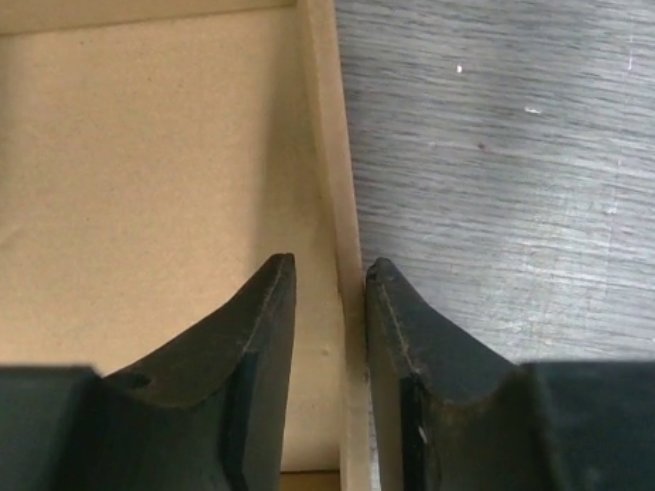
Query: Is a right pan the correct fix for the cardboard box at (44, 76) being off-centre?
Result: no
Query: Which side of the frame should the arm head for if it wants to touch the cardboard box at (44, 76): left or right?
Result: left
